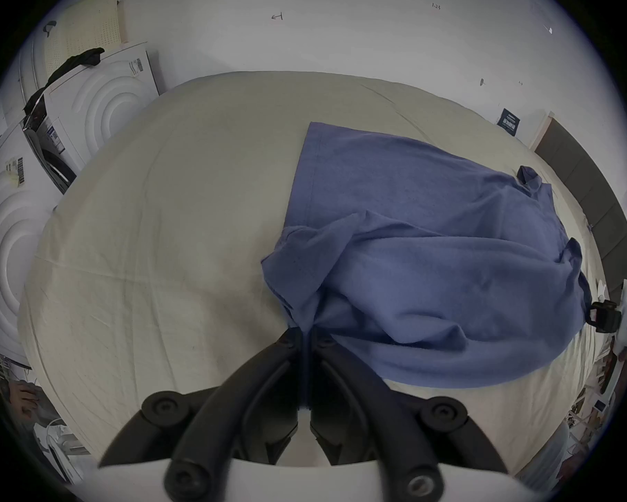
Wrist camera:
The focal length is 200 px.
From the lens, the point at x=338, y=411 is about 62 millimeters away.
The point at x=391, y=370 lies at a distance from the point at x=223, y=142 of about 314 millimeters.
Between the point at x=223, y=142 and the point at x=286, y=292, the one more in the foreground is the point at x=286, y=292.
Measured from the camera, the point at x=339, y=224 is 146 millimeters away.
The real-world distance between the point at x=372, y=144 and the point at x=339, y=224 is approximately 146 millimeters.
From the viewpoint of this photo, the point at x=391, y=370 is 109 millimeters away.
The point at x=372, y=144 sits 218 millimeters from the camera.
